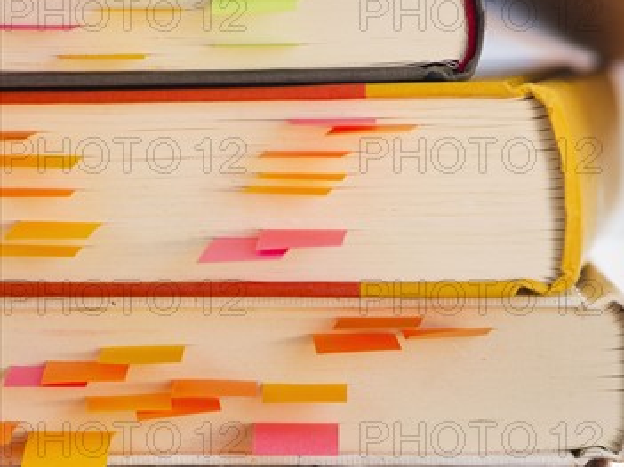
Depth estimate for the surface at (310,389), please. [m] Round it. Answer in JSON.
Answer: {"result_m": 0.37}
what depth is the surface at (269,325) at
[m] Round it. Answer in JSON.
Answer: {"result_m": 0.37}
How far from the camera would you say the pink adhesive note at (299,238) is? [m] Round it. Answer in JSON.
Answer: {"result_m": 0.36}
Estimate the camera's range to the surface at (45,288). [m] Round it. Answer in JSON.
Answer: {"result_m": 0.37}
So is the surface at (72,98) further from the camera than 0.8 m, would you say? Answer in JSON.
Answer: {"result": false}
